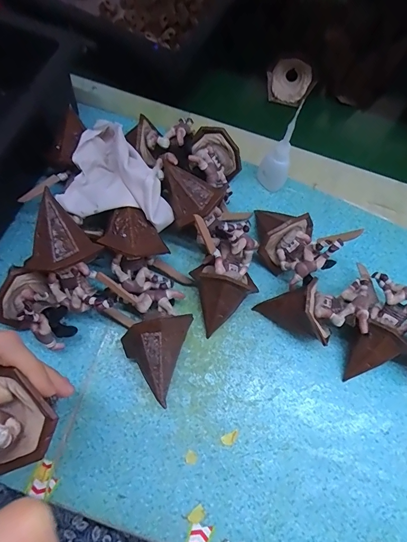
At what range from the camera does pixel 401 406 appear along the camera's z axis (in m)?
0.332

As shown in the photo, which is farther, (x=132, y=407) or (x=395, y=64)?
(x=395, y=64)

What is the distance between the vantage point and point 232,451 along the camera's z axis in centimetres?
30.9

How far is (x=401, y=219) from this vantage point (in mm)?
407

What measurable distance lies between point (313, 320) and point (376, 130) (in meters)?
0.357

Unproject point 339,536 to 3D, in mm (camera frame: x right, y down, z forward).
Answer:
(117, 229, 293)

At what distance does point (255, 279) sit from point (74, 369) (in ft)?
0.663

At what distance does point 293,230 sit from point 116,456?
26.8 centimetres

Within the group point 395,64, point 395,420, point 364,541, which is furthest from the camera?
point 395,64

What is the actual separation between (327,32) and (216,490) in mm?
519

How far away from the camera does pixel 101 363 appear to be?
1.066ft

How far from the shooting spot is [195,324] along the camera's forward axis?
0.345 metres

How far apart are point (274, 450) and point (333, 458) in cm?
5.5

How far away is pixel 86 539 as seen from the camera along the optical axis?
386 millimetres

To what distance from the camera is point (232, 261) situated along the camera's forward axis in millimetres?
331

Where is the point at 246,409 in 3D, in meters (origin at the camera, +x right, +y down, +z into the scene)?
(0.040, 0.131, 0.322)

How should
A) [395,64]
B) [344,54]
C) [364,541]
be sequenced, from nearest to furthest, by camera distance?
1. [364,541]
2. [344,54]
3. [395,64]

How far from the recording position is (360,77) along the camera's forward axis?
1.550 feet

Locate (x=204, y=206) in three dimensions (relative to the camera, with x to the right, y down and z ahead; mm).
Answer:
(1, -61, 325)

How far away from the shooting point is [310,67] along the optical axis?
438 millimetres

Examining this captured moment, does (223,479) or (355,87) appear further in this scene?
(355,87)

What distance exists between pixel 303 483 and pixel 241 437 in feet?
0.218

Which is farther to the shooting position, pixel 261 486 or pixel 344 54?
pixel 344 54
